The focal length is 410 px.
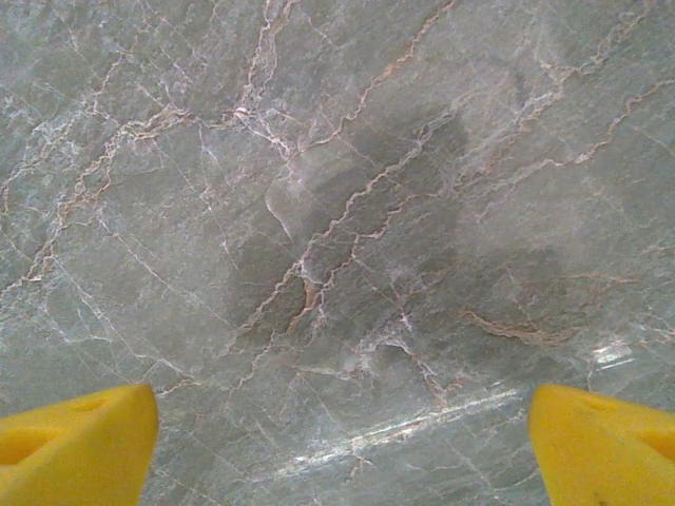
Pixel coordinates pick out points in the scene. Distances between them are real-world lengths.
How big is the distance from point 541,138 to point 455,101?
23 millimetres

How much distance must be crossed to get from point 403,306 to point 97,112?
101mm

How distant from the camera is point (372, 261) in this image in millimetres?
112

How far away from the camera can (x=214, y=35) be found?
106 mm

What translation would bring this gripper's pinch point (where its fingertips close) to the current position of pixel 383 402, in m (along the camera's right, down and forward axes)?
(0.012, 0.009, 0.027)

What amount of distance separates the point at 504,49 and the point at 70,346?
0.15 metres

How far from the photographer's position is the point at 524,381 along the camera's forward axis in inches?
4.43

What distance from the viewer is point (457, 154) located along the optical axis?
0.10 m

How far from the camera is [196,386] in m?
0.13

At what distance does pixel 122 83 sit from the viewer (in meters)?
0.11

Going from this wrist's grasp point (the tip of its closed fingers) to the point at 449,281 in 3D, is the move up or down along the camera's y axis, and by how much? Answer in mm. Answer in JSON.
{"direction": "up", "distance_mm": 27}

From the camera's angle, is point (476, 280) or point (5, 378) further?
point (5, 378)

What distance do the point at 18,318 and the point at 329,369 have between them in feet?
0.34

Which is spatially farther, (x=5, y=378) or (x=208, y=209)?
(x=5, y=378)

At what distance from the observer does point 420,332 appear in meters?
0.11

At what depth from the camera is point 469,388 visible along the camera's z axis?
0.12 metres

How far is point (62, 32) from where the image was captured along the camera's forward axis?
111 millimetres

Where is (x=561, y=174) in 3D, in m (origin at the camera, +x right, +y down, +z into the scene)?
(0.054, -0.018, 0.100)

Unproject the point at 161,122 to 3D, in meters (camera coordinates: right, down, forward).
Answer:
(-0.049, -0.035, 0.112)

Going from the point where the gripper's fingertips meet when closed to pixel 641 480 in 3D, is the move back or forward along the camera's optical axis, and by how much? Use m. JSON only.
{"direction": "back", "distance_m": 0.033}

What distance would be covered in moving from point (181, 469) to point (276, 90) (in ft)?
0.41

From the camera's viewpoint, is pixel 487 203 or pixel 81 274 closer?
pixel 487 203

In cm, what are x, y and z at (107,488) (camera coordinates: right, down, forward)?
(-4.3, 4.4, 7.5)

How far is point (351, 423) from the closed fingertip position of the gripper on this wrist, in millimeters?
34

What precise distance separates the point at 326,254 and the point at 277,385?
4.4cm
